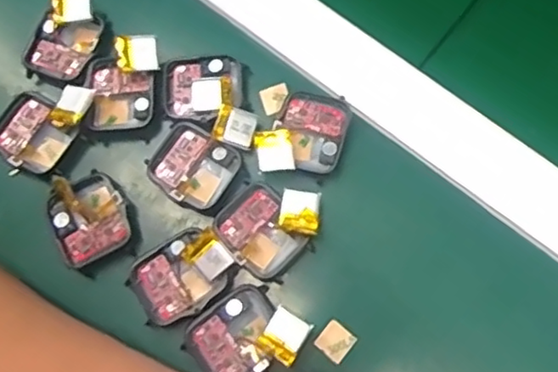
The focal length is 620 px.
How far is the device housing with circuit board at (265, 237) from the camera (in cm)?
31.3
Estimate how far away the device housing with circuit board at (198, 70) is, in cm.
33.8
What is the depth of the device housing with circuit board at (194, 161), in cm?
32.4
